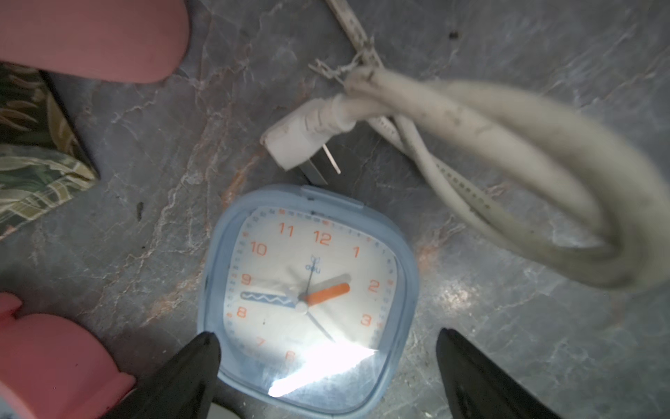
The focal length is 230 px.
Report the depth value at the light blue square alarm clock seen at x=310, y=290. Estimated at 11 centimeters.
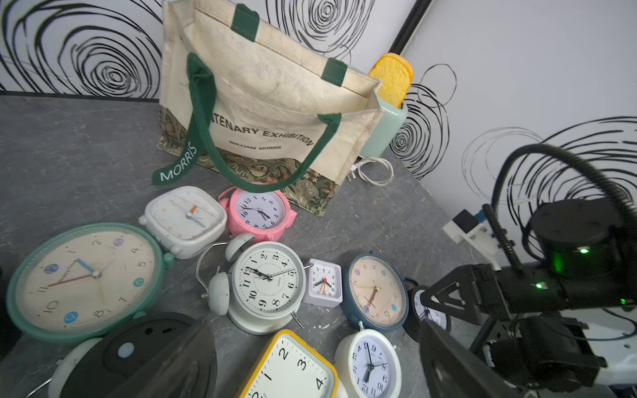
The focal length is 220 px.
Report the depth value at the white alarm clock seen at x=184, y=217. Estimated at 32 centimeters.
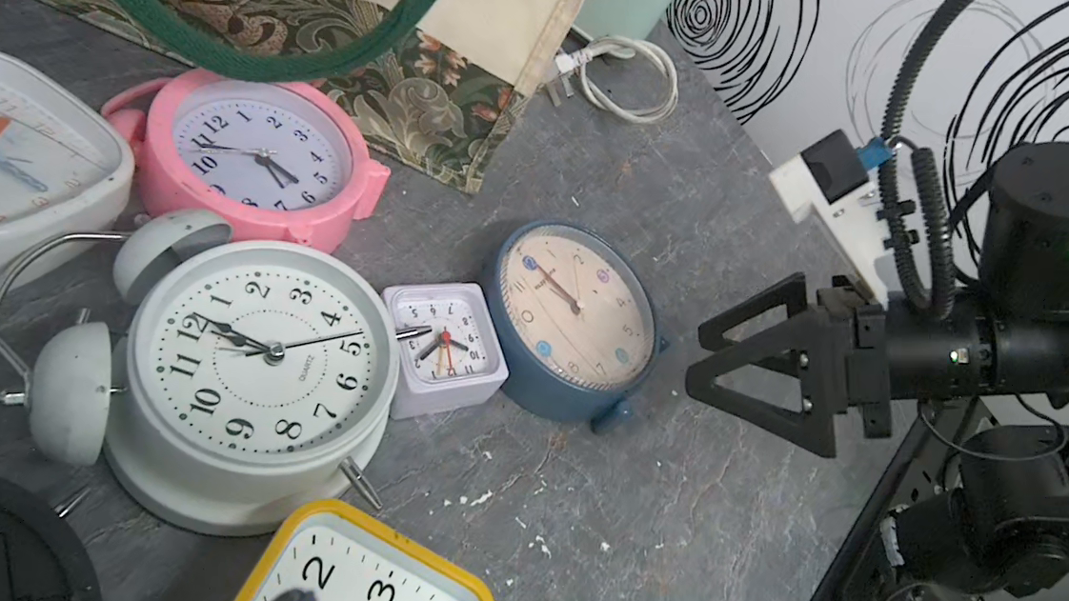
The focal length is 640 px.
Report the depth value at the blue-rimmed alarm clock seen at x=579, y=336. Estimated at 40 centimeters.
